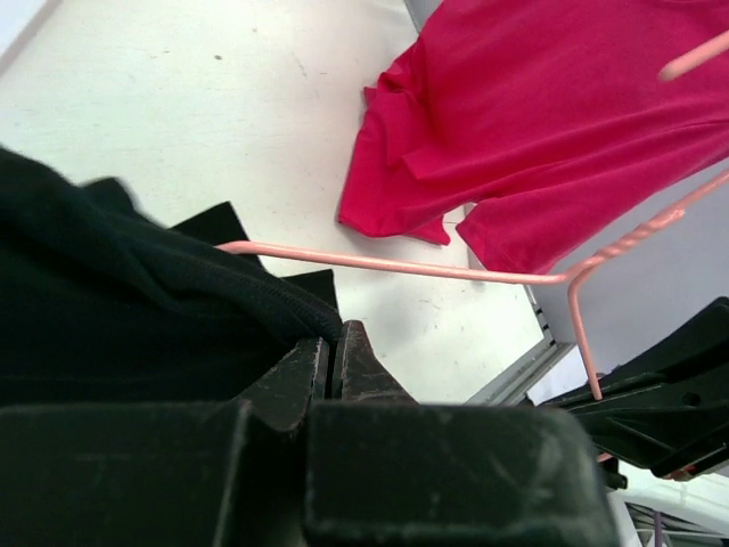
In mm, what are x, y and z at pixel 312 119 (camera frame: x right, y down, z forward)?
(-53, -194, 547)

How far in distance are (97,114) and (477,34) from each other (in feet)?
1.386

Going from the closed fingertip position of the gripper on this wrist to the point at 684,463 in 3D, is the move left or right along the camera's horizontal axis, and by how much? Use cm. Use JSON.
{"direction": "right", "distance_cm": 20.1}

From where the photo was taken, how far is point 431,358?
563 mm

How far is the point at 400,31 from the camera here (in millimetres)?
710

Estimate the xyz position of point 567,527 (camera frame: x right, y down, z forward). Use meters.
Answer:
(0.014, 0.016, 0.029)

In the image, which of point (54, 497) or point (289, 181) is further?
point (289, 181)

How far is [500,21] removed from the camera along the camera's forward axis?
1.648 ft

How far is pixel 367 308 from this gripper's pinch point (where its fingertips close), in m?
0.374

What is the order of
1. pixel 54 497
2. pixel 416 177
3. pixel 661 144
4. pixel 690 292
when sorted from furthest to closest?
pixel 690 292, pixel 416 177, pixel 661 144, pixel 54 497

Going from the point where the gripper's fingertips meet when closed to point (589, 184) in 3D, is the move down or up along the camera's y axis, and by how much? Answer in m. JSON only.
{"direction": "up", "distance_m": 0.088}

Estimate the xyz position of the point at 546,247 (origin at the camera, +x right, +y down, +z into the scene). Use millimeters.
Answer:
(153, -24, 358)

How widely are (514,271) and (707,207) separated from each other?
0.415m

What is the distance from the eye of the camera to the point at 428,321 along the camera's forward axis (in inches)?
22.77

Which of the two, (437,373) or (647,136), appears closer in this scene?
(647,136)

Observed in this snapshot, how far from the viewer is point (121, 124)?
404 millimetres

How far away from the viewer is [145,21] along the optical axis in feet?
1.456

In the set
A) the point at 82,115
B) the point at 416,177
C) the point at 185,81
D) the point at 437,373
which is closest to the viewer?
the point at 82,115

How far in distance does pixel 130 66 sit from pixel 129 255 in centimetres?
35.6

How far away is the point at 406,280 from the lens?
0.572 m

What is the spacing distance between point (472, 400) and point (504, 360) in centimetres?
9.8

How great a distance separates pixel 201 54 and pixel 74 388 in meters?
0.404

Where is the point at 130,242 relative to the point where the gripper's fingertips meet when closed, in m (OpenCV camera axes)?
(-0.074, -0.029, 0.007)

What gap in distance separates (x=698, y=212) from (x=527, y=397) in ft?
1.133

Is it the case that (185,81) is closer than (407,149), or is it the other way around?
(185,81)

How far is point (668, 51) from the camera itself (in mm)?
355

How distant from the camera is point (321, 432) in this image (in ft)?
0.111
